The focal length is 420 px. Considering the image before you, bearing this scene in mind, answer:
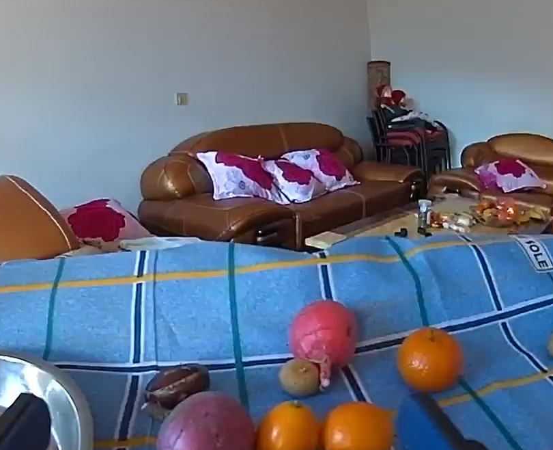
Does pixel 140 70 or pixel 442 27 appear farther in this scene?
pixel 442 27

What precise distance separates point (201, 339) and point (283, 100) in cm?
341.3

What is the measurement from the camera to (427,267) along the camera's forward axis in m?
0.35

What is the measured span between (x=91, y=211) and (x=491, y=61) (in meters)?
3.79

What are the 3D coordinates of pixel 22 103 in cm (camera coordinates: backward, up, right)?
(-203.2, 75.4, -142.9)

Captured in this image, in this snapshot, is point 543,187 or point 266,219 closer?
point 266,219

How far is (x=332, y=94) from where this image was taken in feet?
13.05

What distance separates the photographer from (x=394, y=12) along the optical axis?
161.97 inches

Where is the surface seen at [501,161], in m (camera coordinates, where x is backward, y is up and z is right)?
(-3.150, 0.577, 1.907)

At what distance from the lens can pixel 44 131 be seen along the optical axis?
2.15 meters

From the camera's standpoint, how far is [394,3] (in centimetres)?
408.1

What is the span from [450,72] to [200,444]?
14.602 ft

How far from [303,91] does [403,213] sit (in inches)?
78.07

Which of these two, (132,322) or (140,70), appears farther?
(140,70)

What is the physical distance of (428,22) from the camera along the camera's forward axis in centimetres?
388.8

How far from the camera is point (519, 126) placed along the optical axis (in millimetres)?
3457

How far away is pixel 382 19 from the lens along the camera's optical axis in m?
4.23

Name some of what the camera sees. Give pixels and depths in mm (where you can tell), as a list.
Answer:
- shiny bowl (57, 426)
- blue checked desk (112, 316): 314 mm
